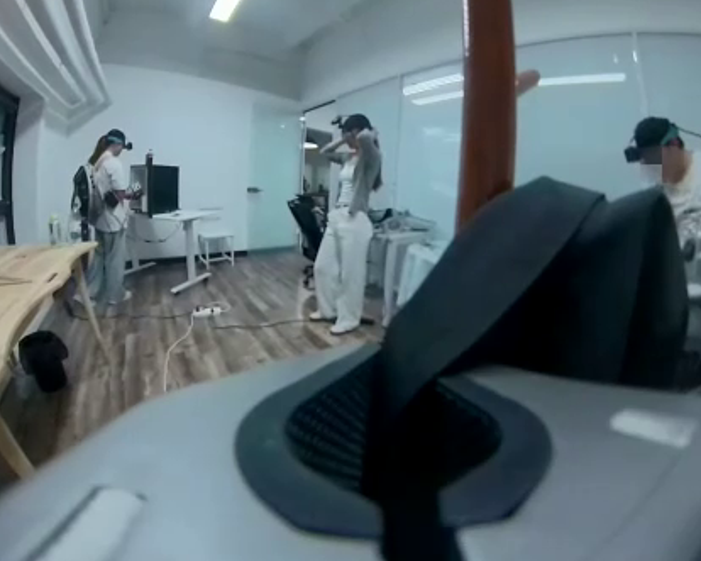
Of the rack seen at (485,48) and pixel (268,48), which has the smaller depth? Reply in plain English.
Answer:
The nearer to the camera, of the rack seen at (485,48) and pixel (268,48), is the rack seen at (485,48).
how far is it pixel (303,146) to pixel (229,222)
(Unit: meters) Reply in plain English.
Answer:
The straight-line distance between pixel (303,146) and pixel (229,222) is 1.7 metres.
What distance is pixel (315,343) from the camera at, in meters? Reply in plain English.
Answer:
In camera coordinates, pixel (315,343) has a depth of 2.0 metres.
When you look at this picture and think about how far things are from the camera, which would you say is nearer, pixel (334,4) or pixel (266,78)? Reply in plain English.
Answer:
Of pixel (334,4) and pixel (266,78), the shallower in depth is pixel (334,4).
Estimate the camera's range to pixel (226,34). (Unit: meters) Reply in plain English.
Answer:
The depth of pixel (226,34) is 2.5 metres.
